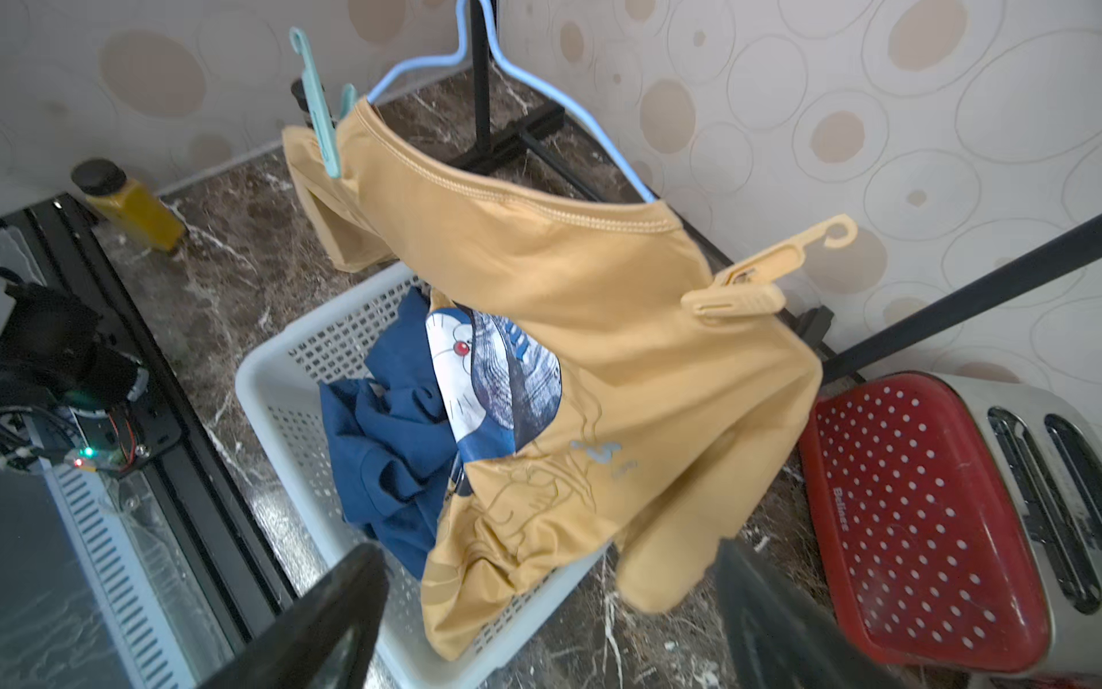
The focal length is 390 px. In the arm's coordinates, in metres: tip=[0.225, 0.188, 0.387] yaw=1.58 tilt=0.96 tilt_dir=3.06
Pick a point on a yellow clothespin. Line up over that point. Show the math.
Yellow clothespin: at (729, 305)
Spot straight below the gripper: (509, 561)
Offset right in the image ≈ 0.089 m
Offset up in the image ≈ 0.102 m
Image right, in the arm's axes = (cos(yaw), sin(yaw)) = (cos(1.58), sin(1.58)) = (-0.009, 1.000)
Image up, in the arm's axes = (-sin(yaw), cos(yaw)) = (-1.000, -0.009)
Move = offset right · image right + offset up · image up = 0.089 · (-0.009, 1.000) + 0.102 · (-1.000, -0.009) = (-0.103, 0.088) m
Goal = tip + move = (0.225, 0.188) + (-0.103, 0.088) = (0.122, 0.276) m
Distance to move = √((-0.103)² + 0.088²) = 0.135 m
Lined up before moving (within 0.02 m)? 0.135 ≥ 0.02, so no
